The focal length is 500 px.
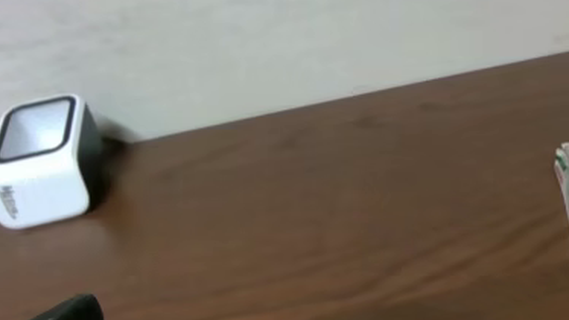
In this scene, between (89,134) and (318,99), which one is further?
(318,99)

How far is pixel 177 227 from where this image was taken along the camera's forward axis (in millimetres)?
453

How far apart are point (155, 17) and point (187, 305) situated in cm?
34.4

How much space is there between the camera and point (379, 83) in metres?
0.612

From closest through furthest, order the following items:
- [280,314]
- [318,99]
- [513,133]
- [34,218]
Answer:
[280,314] < [513,133] < [34,218] < [318,99]

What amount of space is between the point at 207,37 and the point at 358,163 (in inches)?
9.46

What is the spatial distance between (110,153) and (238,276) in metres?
0.318

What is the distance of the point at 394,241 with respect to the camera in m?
0.367

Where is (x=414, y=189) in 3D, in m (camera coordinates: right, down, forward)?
(0.114, 0.026, 0.419)

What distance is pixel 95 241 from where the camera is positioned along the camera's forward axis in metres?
0.463

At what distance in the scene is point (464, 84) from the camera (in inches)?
22.76

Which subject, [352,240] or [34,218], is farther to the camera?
[34,218]

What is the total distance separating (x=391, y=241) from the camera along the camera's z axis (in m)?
0.368

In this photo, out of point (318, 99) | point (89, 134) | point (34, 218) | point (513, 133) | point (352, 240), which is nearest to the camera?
point (352, 240)

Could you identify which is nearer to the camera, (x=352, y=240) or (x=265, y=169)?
(x=352, y=240)

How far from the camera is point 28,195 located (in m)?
0.498

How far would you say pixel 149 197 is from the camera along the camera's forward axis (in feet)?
1.675

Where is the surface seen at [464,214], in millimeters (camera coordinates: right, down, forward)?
(143, 43, 375)

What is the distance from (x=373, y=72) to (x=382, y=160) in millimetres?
174

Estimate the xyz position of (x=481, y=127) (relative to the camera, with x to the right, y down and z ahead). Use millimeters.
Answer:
(202, -33, 484)

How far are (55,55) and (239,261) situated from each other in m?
0.355

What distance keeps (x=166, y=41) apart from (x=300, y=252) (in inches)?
12.74

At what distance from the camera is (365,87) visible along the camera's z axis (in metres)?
0.615
